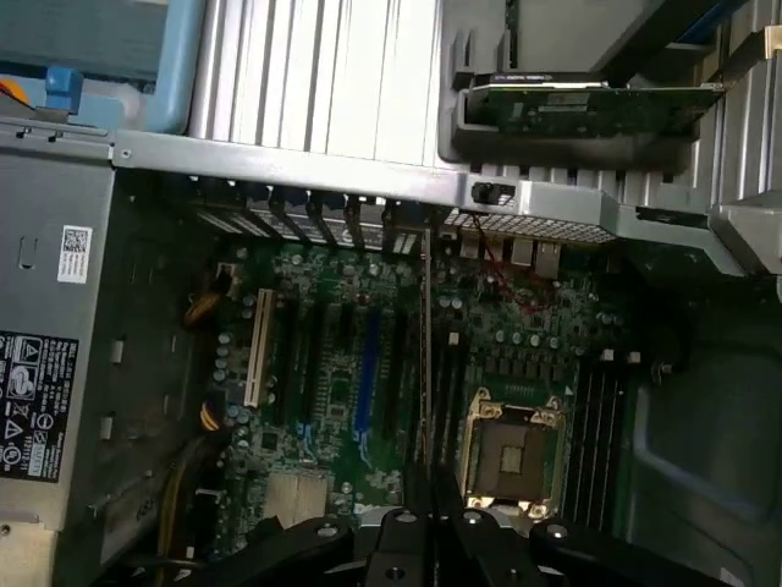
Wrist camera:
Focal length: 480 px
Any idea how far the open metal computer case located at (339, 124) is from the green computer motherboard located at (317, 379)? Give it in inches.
8.0 in
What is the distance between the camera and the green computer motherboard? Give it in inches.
14.3 in
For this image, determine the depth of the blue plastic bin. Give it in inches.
13.9 in
